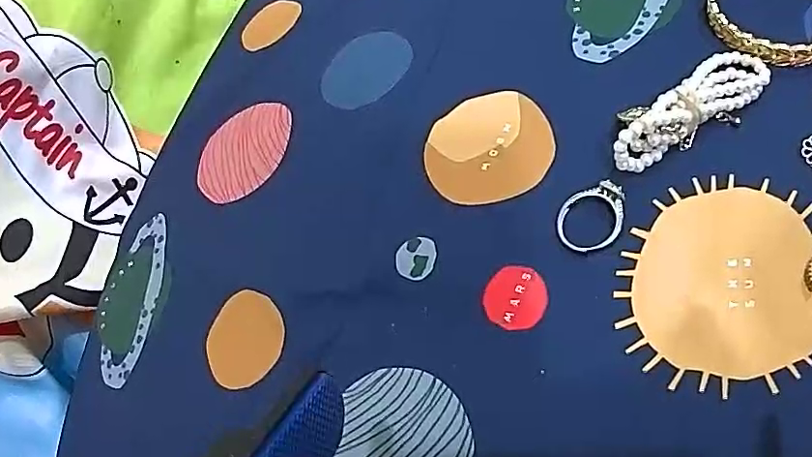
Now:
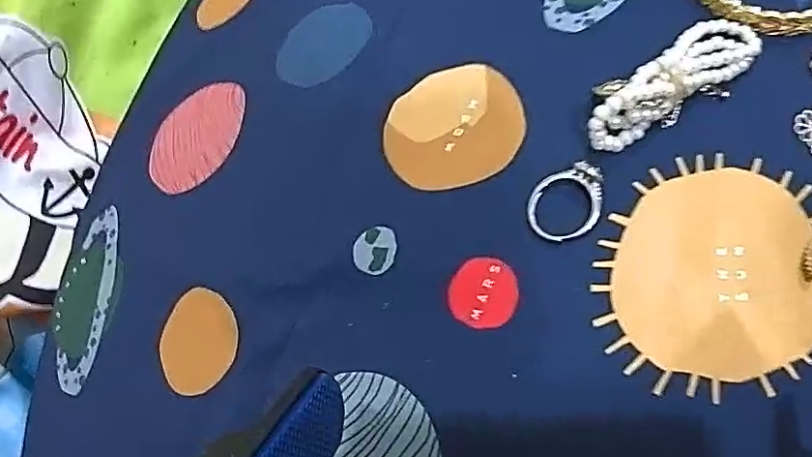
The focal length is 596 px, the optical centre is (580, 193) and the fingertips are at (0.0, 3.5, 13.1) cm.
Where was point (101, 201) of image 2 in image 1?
[148, 210]
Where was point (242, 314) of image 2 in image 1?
[288, 315]
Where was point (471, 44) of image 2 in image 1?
[504, 72]
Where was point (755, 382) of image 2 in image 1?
[761, 380]
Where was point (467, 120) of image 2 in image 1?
[501, 142]
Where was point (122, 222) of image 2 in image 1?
[170, 228]
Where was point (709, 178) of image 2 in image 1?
[722, 197]
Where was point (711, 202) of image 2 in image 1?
[724, 218]
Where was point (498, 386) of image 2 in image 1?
[527, 382]
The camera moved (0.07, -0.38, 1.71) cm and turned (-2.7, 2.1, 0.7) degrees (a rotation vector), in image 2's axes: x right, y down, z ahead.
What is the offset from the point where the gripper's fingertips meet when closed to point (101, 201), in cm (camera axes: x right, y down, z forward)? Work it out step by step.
Match in image 1: (148, 210)
Lens distortion: too large to triangulate
Estimated depth ≈ 18.4 cm
Right of the camera ≈ -19.4 cm
Down from the camera ≈ 0.3 cm
From the fingertips = (right, down, depth) − fingertips = (-19.4, 0.3, 18.4) − (0.0, 3.5, 13.1) = (-19.4, -3.2, 5.3) cm
Between the fingers? no
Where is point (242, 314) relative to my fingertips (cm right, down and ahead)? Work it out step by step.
Match in image 1: (288, 315)
Lens distortion: too large to triangulate
Estimated depth ≈ 15.8 cm
Right of the camera ≈ -10.3 cm
Down from the camera ≈ 3.7 cm
From the fingertips = (right, down, depth) − fingertips = (-10.3, 3.7, 15.8) − (0.0, 3.5, 13.1) = (-10.3, 0.2, 2.7) cm
Between the fingers? no
